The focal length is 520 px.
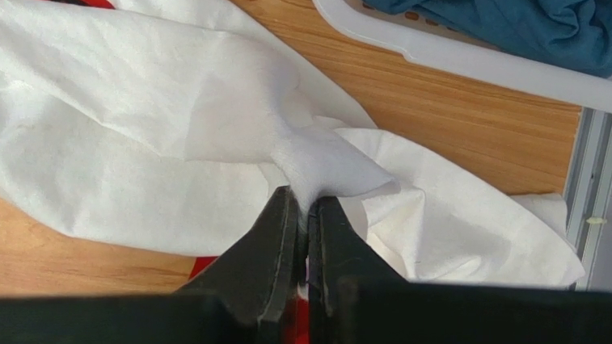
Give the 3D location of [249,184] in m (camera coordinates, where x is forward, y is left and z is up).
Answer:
(0.366, 0.040, -0.008)

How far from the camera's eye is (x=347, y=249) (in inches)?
3.90

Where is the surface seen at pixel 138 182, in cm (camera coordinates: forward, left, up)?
(34.4, 11.1, -0.7)

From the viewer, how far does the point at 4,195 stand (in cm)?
32.1

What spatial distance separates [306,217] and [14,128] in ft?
0.869

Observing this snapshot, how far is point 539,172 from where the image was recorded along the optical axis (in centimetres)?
39.3

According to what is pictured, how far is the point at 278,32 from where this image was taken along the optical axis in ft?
1.205

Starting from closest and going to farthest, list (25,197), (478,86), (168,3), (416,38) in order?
(416,38), (25,197), (168,3), (478,86)

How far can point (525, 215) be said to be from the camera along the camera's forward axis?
35.9cm

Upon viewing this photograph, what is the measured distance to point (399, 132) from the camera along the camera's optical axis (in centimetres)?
38.0

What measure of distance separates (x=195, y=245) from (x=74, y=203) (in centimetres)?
8.2

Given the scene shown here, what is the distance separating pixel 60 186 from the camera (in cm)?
32.5

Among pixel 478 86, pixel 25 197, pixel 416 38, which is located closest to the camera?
pixel 416 38

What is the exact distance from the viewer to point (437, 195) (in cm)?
35.9

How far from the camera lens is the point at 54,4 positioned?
316 mm

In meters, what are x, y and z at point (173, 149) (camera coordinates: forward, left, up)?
(0.347, 0.089, 0.015)

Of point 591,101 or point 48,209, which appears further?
point 48,209

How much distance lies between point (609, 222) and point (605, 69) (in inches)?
7.35

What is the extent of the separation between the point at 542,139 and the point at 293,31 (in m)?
0.203

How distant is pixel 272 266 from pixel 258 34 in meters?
0.291

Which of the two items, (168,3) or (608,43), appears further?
(168,3)

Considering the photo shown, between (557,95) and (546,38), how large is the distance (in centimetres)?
3.3
